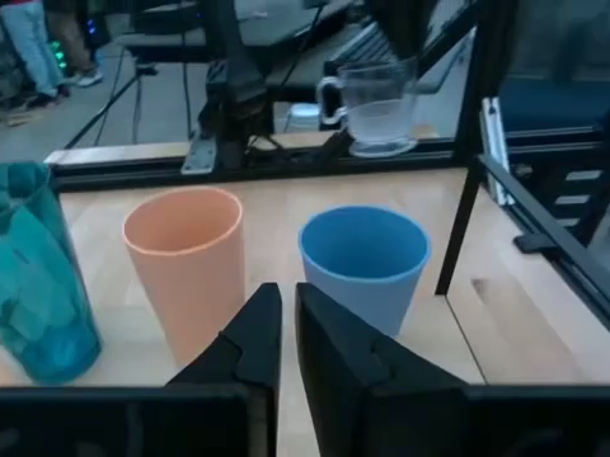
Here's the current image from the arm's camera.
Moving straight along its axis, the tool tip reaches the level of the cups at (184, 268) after 12.4 cm.
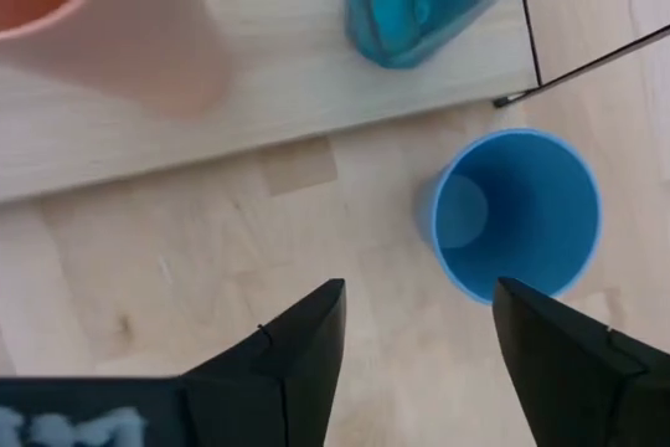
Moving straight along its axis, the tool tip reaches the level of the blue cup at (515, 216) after 13.8 cm.
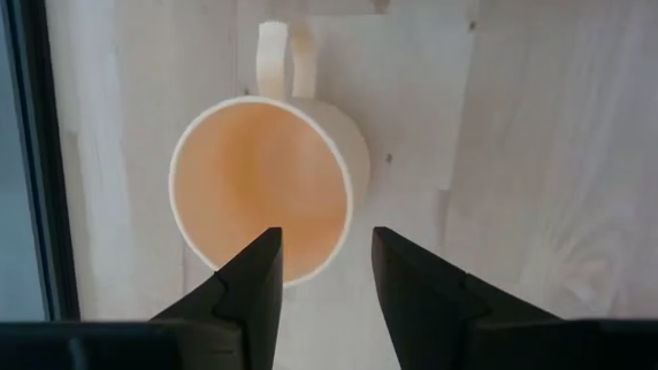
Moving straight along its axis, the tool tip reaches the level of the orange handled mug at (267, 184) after 14.6 cm.
